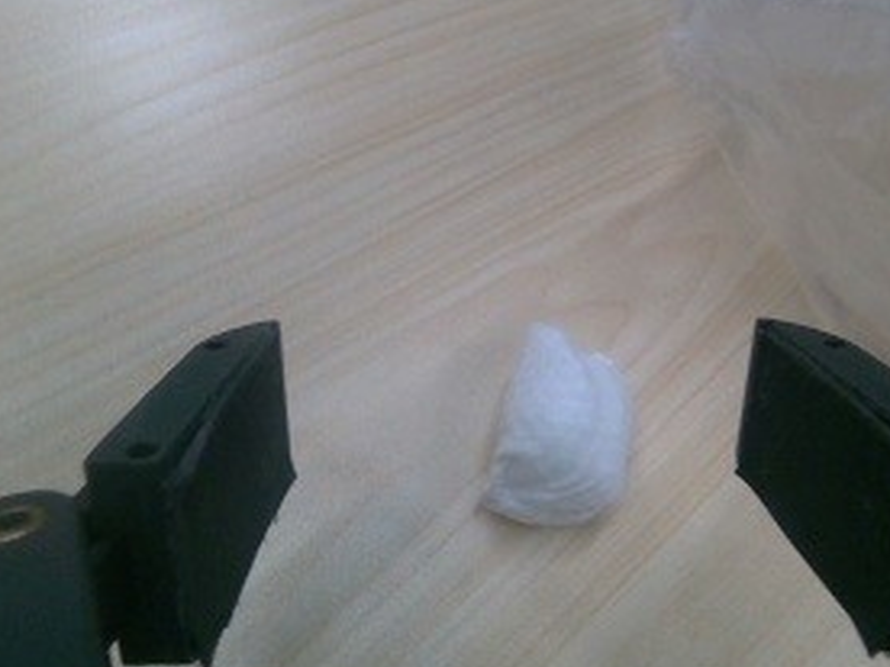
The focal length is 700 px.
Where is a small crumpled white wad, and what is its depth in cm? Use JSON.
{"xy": [556, 426], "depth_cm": 13.9}
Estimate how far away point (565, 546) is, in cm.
15.2
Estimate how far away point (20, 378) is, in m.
0.153
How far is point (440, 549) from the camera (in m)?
0.148
